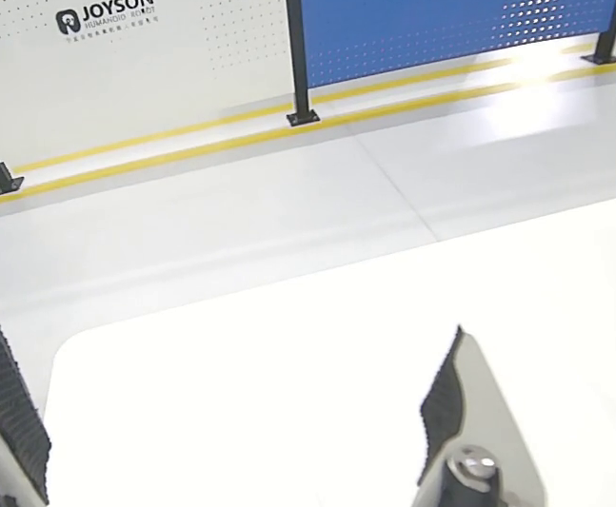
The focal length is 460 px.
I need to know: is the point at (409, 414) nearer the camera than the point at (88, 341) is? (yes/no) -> yes
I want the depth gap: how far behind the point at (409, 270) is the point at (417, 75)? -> 1891 millimetres
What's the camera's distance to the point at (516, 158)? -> 1915 millimetres
